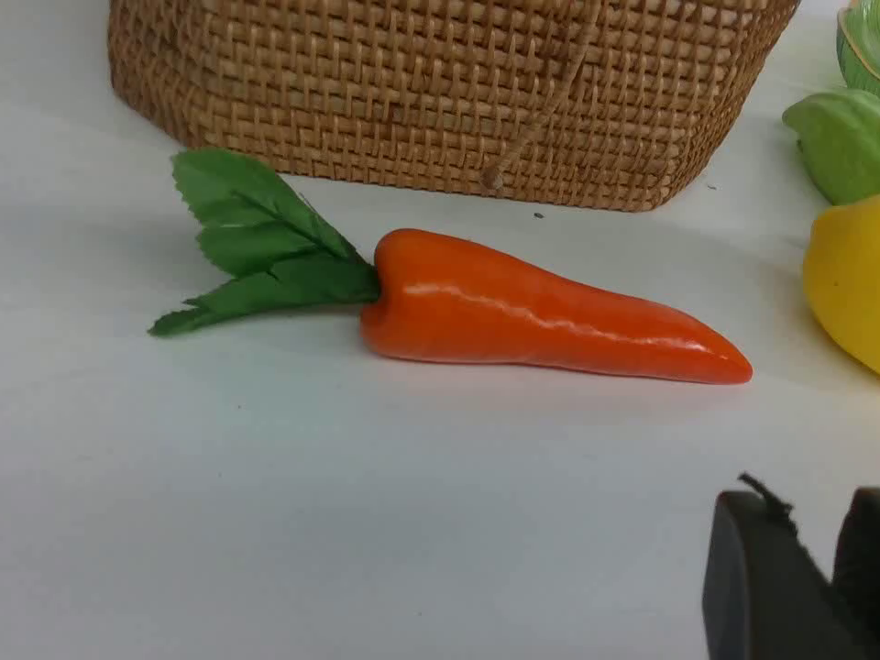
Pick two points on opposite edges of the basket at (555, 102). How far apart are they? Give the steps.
Actual size ≈ 23.7 cm
Edge pixels: (129, 105), (742, 105)
Apparent size = 742 - 129 = 613 px
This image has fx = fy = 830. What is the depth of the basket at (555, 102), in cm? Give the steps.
Distance = focal length · actual size / apparent size = 830 · 23.7 / 613 = 32.1 cm
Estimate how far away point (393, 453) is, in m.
0.24
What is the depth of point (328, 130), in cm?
29.8
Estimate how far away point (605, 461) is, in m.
0.27
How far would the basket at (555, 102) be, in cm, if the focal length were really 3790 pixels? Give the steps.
Distance = focal length · actual size / apparent size = 3790 · 23.7 / 613 = 146.5 cm
